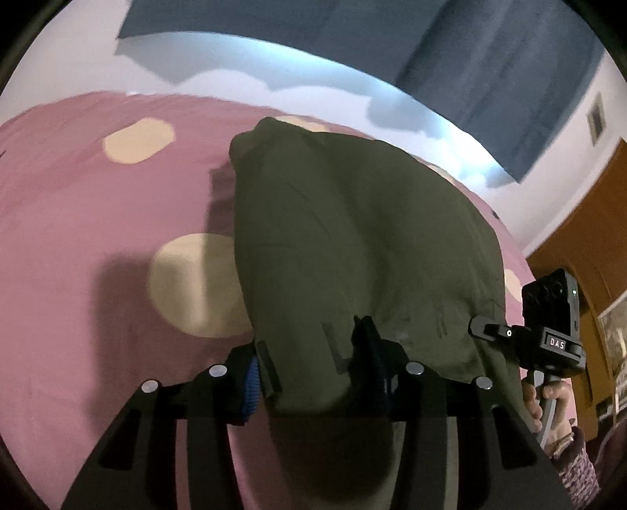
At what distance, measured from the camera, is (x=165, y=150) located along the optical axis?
207 millimetres

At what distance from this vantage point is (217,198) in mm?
203

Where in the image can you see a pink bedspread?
(78, 274)

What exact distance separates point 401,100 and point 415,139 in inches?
5.97

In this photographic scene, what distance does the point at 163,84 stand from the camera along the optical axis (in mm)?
370

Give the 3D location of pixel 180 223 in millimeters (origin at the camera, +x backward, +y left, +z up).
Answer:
(-173, 109, 33)

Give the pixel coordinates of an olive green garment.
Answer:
(353, 254)

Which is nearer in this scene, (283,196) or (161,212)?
(283,196)

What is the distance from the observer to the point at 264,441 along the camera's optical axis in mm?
113

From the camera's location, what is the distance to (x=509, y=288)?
34.9 centimetres

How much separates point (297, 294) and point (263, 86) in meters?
0.576

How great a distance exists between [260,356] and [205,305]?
7.5 cm

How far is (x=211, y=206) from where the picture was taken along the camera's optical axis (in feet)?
0.639

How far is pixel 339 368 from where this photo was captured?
0.291 feet

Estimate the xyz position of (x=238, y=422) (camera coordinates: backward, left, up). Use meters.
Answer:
(-0.062, 0.024, -0.050)

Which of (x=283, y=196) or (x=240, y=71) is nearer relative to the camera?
(x=283, y=196)

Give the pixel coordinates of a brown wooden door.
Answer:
(587, 220)

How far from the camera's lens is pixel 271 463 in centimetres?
10.5

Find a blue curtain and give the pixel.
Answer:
[470, 58]

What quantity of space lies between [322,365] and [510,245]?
0.687 metres
